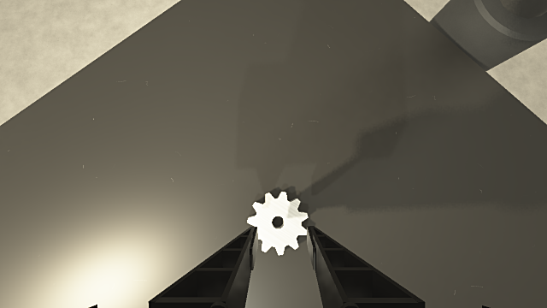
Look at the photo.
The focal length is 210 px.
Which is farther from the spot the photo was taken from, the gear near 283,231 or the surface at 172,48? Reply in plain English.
Between the gear near 283,231 and the surface at 172,48, the object deeper in the scene is the surface at 172,48.
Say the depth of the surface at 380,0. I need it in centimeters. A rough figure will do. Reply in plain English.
The surface at 380,0 is at a depth of 21 cm.
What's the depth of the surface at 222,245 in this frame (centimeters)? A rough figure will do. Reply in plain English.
From the lens, the surface at 222,245 is about 16 cm away.
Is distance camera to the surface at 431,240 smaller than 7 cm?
No.
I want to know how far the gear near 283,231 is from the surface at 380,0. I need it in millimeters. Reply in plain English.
The 3D distance between the gear near 283,231 and the surface at 380,0 comes to 239 mm.
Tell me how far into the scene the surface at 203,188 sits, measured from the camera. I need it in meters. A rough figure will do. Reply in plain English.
Looking through the camera, the surface at 203,188 is about 0.17 m away.
